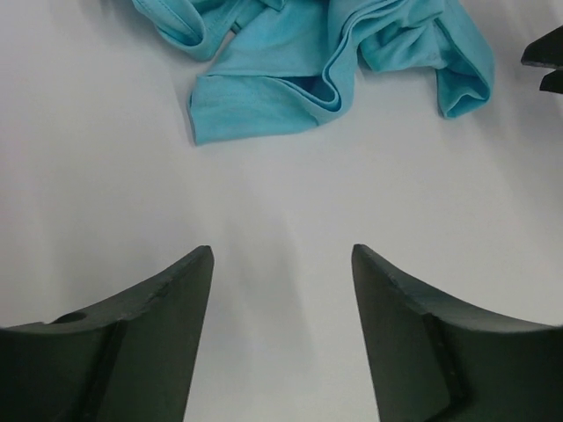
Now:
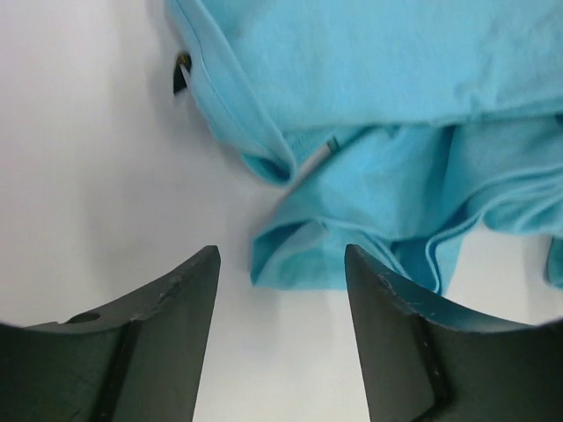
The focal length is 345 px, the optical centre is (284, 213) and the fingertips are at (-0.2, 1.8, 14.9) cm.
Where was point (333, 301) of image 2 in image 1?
[265, 146]
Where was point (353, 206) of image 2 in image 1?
[260, 60]
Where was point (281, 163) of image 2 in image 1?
[194, 31]
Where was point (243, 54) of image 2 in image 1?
out of view
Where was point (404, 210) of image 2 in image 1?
[302, 58]
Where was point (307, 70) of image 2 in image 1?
out of view
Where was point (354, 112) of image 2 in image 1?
out of view
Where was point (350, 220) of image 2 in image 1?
[259, 68]
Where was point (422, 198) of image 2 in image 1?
[316, 47]
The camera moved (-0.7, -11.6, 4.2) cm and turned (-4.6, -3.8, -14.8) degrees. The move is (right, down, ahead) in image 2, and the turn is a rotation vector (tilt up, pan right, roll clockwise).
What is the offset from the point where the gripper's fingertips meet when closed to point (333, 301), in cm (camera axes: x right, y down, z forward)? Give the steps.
Same point in image 1: (265, 146)
Lens distortion: small
With the camera's turn undone = (265, 146) rotated by (4.6, 3.8, 14.8) degrees = (309, 117)
Parallax in y = 117 - 301 = -184 px
Pixels from centre = 117 - 213 = -96 px
Depth = (focal length * move down - pixels from centre * move ahead) / parallax = (345 * (-11.6) - (-96) * 4.2) / (-184) = (-4002 - (-403.2)) / (-184) = -3598.8 / (-184) = 19.6 cm
Right of the camera = (x - centre x) * depth / focal length = (333 - 284) * 19.6 / 345 = 2.8 cm
Down from the camera = (y - centre y) * depth / focal length = (301 - 213) * 19.6 / 345 = 5.0 cm
Offset = (right, down, depth) - fingertips = (2.8, 5.0, 19.6) - (-0.2, 1.8, 14.9) = (3.0, 3.2, 4.7) cm
Would closing now pinch that exact spot? no
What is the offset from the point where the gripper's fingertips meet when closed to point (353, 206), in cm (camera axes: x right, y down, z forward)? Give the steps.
Same point in image 1: (260, 60)
Lens distortion: small
With the camera's turn undone = (260, 60) rotated by (4.6, 3.8, 14.8) degrees = (327, 27)
Parallax in y = 27 - 206 = -179 px
Pixels from centre = 27 - 213 = -186 px
Depth = (focal length * move down - pixels from centre * move ahead) / parallax = (345 * (-11.6) - (-186) * 4.2) / (-179) = (-4002 - (-781.2)) / (-179) = -3220.8 / (-179) = 18.0 cm
Right of the camera = (x - centre x) * depth / focal length = (353 - 284) * 18.0 / 345 = 3.6 cm
Down from the camera = (y - centre y) * depth / focal length = (206 - 213) * 18.0 / 345 = -0.4 cm
Offset = (right, down, depth) - fingertips = (3.6, -0.4, 18.0) - (-0.2, 1.8, 14.9) = (3.8, -2.2, 3.1) cm
Would closing now pinch that exact spot? no
